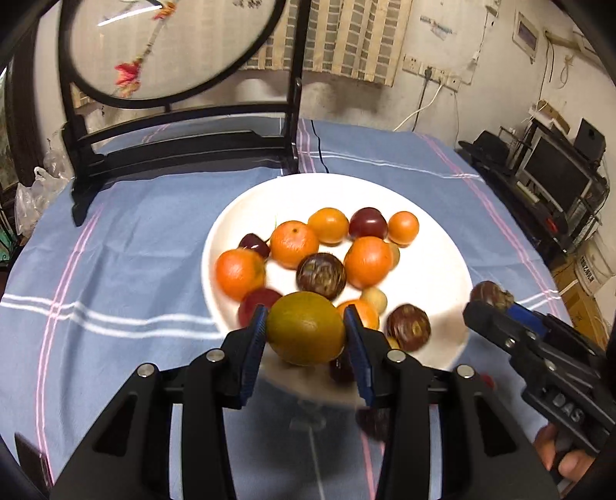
How far off is the surface at (407, 241) from whoever took this picture? Use cm. Reply in plain English.
Looks like 24.3 cm.
Compared to the yellow-green fruit at (306, 333), how much farther from the lens is the surface at (402, 177)? Use cm. Reply in plain English.
Roughly 27.7 cm farther from the camera.
Determine whether the white plate at (431, 239) is positioned at a distance of less than 60 cm from the camera. Reply YES or NO.
YES
